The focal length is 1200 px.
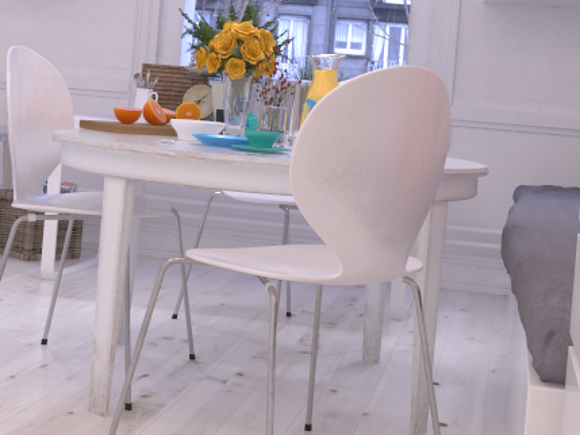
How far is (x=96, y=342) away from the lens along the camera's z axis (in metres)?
2.81

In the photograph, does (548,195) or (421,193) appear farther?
(548,195)

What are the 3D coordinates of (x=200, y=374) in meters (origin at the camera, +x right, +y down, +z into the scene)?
(-0.24, 0.42, 3.28)

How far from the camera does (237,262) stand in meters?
2.32

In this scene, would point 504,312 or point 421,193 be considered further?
point 504,312

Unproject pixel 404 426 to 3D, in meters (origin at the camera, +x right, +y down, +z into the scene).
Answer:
(0.28, 0.50, 2.94)

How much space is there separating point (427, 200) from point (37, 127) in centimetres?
133

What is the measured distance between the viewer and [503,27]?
510 cm

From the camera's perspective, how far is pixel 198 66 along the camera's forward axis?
3391 mm

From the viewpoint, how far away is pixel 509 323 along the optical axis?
13.2 ft

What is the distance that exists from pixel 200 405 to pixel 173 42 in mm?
2751

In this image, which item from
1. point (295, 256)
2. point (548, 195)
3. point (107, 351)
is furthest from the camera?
point (548, 195)

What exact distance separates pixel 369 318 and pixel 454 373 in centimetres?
29

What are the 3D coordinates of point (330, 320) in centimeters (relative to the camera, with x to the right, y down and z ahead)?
(14, 35, 421)

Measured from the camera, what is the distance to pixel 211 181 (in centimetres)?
264

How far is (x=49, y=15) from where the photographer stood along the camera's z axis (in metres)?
5.46

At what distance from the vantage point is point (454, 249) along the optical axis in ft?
17.1

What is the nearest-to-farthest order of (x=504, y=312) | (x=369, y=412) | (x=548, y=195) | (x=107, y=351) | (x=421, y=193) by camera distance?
(x=421, y=193) → (x=107, y=351) → (x=369, y=412) → (x=548, y=195) → (x=504, y=312)

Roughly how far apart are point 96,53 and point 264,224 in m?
1.11

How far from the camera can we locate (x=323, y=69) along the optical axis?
329 centimetres

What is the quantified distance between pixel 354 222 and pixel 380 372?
136 centimetres

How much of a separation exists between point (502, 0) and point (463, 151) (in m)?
0.67

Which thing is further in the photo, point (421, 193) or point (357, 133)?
point (421, 193)
